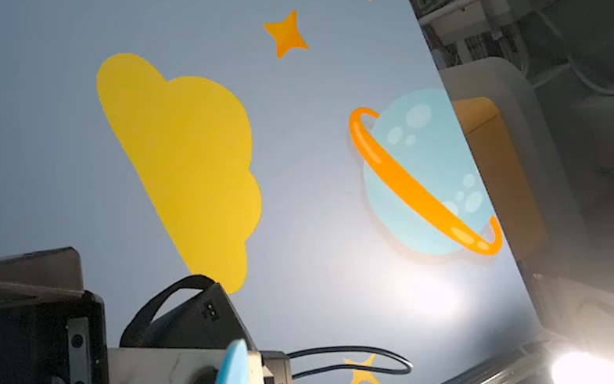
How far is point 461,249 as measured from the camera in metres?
0.88

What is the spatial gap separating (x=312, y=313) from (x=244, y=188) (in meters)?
0.21

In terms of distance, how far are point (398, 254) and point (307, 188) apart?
0.17 metres

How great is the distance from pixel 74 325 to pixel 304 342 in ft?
2.13

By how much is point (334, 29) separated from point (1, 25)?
1.473 feet

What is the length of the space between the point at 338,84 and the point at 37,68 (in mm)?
416

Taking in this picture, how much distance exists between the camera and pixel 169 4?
724mm

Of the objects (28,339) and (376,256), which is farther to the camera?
(376,256)

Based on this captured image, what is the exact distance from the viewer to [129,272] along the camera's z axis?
742 mm

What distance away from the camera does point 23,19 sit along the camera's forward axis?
67.3cm

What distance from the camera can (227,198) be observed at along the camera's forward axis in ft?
2.53

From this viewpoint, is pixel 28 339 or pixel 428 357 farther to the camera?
pixel 428 357

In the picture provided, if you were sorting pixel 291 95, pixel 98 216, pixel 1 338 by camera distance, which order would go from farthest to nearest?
pixel 291 95
pixel 98 216
pixel 1 338

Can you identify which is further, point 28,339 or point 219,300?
point 219,300

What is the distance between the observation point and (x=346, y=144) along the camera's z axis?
0.81 meters

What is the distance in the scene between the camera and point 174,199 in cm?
75.0

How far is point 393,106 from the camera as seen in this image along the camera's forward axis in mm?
826

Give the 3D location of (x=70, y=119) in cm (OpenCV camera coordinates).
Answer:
(-32.9, -9.4, 70.0)

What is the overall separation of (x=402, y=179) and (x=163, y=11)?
408 millimetres

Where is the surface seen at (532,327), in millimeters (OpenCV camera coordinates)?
(347, 210, 926)

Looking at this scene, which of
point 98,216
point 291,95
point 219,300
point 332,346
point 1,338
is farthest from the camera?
point 332,346

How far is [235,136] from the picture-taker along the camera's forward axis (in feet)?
2.52

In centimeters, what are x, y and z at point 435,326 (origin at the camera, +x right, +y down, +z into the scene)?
(19.5, 20.6, 88.3)
